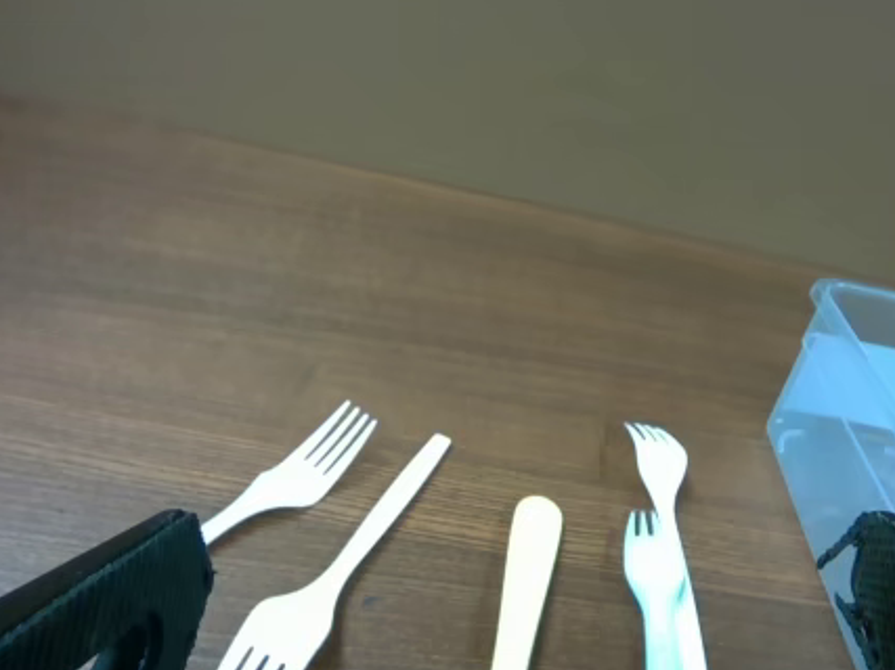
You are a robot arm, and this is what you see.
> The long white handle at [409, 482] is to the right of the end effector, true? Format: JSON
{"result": false}
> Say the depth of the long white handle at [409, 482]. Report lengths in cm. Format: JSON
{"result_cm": 32}
